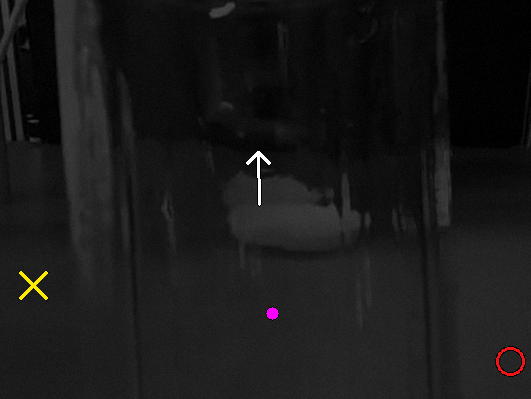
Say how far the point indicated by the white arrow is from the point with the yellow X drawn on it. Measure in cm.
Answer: About 35.0 cm, straight-line.
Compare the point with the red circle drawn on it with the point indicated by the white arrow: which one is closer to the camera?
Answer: The nearer one is the point indicated by the white arrow.
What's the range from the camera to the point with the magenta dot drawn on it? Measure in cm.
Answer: That's 9.5 cm.
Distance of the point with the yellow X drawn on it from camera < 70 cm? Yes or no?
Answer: yes
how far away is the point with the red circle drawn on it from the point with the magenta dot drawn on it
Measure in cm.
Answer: 22.8 cm
